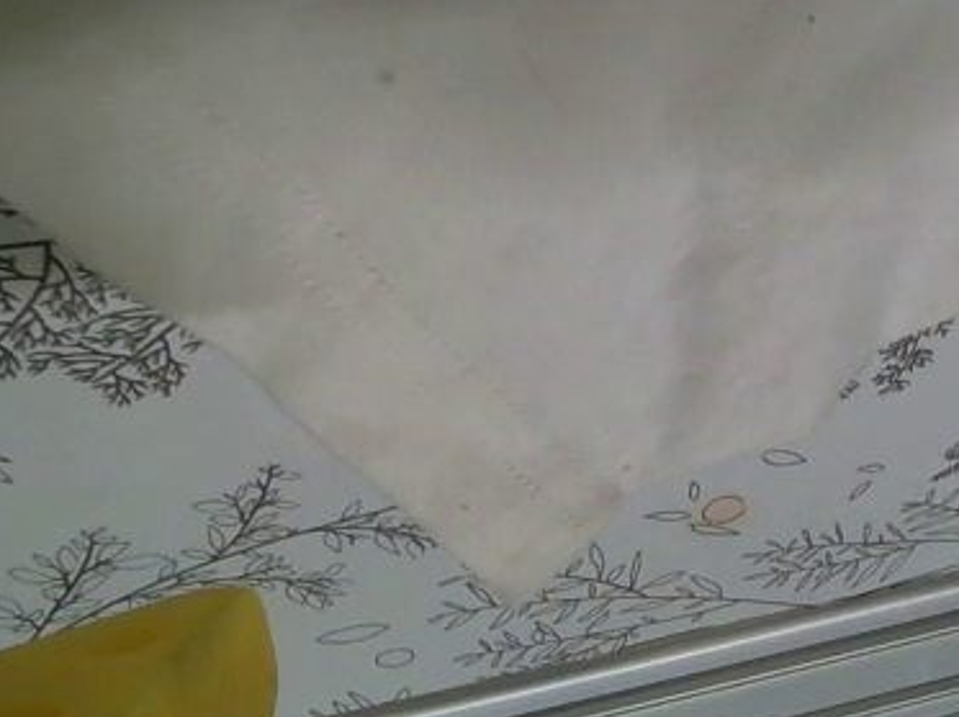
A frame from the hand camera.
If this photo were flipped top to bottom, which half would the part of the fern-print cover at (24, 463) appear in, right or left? left
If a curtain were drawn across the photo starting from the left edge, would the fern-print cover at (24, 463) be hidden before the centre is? yes
